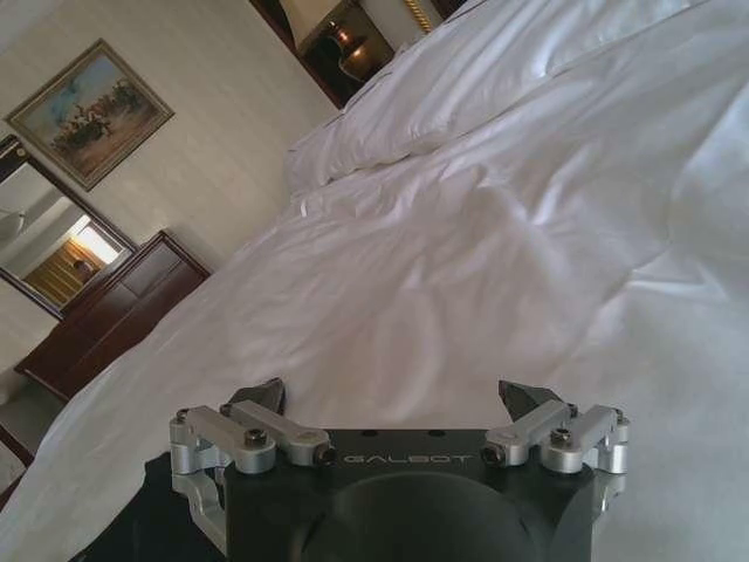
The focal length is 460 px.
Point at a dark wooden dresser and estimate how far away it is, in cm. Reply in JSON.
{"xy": [118, 313], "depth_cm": 276.9}
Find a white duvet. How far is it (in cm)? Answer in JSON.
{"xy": [550, 237], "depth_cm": 29.7}
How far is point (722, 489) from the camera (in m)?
0.15
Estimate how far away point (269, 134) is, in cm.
335.9
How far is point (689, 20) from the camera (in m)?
0.34
